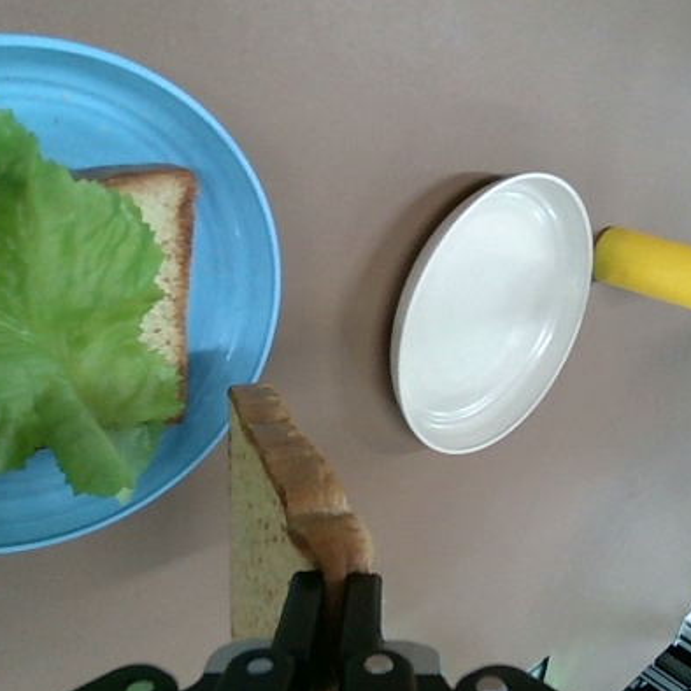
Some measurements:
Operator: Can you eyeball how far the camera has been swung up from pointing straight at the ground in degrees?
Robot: 46
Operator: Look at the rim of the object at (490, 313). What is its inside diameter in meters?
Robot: 0.187
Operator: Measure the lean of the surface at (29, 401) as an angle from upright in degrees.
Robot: 55
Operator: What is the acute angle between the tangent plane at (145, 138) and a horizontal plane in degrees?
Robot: 17
